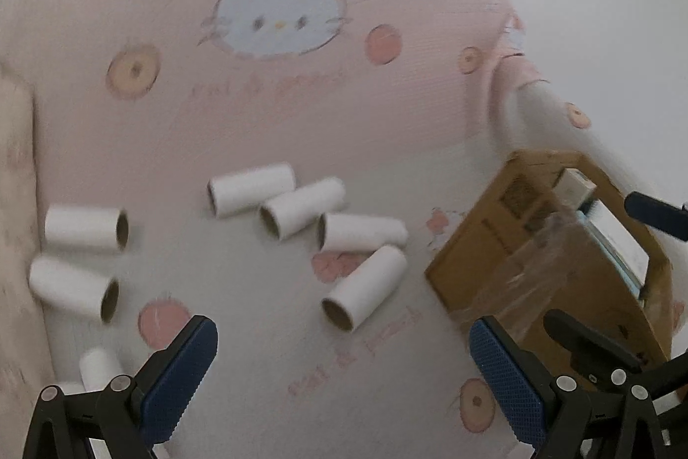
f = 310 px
Query: What gripper opening do I need for the smooth white roll @ x=358, y=295? I need it in centimeters. A rough figure will do. Just the number.
Result: 4
Query: closest to cam between the cardboard box @ x=512, y=210 and the smooth white roll @ x=358, y=295?
Result: cardboard box
Query: Estimate how far the cardboard box @ x=512, y=210 lies from the smooth white roll @ x=358, y=295 in the physical scene. I need it in centimeters. A rough figure will do. Just the number.
Result: 16
